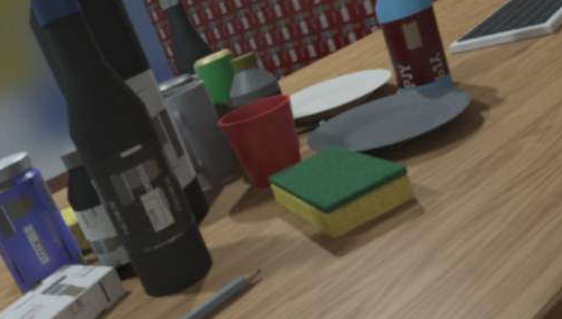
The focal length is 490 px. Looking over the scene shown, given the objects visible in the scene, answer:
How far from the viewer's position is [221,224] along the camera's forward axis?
459mm

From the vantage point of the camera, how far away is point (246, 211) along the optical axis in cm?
47.0

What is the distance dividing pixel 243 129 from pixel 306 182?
10.1 cm

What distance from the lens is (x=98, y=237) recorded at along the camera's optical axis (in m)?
0.401

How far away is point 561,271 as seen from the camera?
26.6 cm

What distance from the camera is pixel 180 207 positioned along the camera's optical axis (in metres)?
0.363

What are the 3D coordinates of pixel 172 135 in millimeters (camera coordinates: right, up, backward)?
(-104, 23, -467)

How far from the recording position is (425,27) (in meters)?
0.590

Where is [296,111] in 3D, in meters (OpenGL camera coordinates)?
(0.023, 0.073, -0.761)

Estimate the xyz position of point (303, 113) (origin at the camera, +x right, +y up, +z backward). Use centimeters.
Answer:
(3.2, 6.8, -73.6)

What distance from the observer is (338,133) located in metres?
0.568

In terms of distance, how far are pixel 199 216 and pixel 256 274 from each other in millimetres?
154

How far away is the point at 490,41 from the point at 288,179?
448 mm

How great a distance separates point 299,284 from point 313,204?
0.068 meters

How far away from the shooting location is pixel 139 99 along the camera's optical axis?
0.348 m

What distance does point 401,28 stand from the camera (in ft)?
1.939

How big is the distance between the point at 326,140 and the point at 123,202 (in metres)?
0.269
